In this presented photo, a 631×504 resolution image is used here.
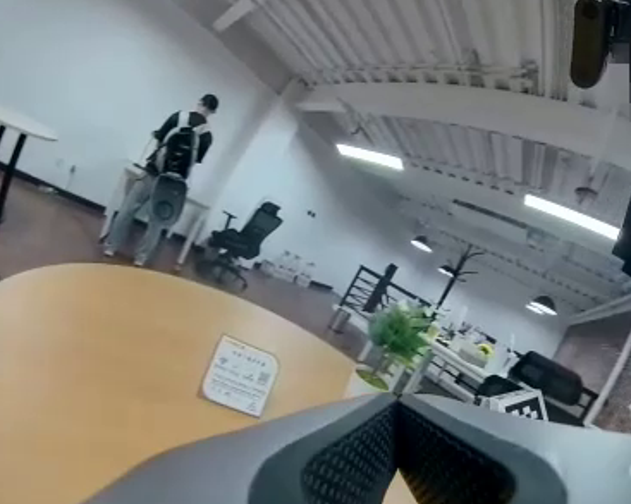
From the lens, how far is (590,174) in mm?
1322

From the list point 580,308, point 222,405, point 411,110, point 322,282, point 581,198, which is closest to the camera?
point 222,405

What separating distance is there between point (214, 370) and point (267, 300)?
3.128 meters

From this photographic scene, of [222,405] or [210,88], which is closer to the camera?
[222,405]

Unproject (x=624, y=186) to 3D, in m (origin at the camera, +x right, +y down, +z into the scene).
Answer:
(2.942, -0.739, 1.370)

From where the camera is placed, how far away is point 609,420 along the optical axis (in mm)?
1404

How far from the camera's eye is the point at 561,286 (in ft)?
10.703

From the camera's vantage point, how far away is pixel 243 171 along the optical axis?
154.06 inches

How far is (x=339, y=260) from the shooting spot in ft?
19.052

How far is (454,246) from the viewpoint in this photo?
13.797 feet

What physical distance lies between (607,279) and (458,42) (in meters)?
4.371

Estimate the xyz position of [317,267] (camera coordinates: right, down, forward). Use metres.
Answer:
(0.030, 0.328, 5.609)

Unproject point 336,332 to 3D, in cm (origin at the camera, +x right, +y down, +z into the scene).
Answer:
(26.2, 114.1, 358.7)

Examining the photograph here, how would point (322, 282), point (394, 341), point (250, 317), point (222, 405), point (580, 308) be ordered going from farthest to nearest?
1. point (322, 282)
2. point (580, 308)
3. point (250, 317)
4. point (394, 341)
5. point (222, 405)

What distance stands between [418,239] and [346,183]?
1897mm

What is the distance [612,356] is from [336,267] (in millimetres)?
5421

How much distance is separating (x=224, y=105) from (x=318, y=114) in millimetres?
1559

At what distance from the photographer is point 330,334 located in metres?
3.452

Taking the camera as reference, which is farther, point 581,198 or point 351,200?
point 351,200

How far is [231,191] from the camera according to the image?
12.897ft

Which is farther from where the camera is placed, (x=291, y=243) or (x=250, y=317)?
(x=291, y=243)

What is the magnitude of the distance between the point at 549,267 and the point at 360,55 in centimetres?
435.1

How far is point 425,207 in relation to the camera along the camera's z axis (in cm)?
467.2
